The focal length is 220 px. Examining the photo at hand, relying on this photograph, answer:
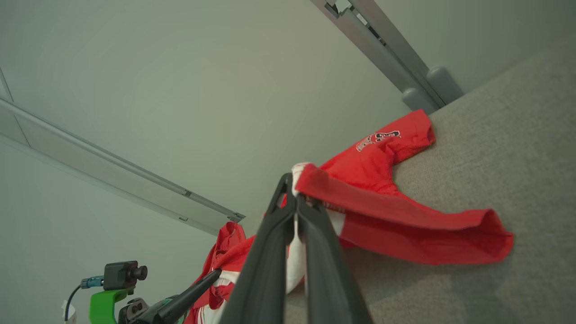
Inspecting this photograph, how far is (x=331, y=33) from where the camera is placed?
15.85 inches

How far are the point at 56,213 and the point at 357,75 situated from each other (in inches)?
41.71

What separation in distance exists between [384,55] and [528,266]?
0.401m

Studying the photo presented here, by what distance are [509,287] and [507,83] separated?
0.149m

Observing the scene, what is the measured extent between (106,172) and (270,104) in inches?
28.07

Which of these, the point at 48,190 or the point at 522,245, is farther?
the point at 48,190

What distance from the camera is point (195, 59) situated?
0.482 m

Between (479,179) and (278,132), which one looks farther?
(278,132)

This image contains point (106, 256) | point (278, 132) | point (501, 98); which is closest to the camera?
point (501, 98)

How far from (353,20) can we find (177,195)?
34.03 inches

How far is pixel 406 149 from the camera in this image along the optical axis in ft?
0.692

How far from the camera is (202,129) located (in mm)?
636

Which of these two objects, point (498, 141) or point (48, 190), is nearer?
point (498, 141)

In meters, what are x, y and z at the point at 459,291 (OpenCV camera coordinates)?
(0.100, 0.077, 0.124)

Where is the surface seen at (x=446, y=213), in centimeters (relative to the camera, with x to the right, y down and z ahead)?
(10.5, 3.6, 14.4)

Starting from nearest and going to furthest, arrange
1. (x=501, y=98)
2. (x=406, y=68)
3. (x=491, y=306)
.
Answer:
(x=491, y=306) < (x=501, y=98) < (x=406, y=68)

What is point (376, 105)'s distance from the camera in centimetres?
49.3

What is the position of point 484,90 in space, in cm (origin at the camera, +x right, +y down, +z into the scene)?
(16.6, -5.8, 18.2)

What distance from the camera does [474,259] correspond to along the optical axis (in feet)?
0.411

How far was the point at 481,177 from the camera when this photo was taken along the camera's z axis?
0.482 ft

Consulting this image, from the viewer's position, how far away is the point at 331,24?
391mm

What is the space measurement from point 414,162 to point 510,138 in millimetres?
66

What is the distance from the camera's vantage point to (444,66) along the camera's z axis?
0.405m
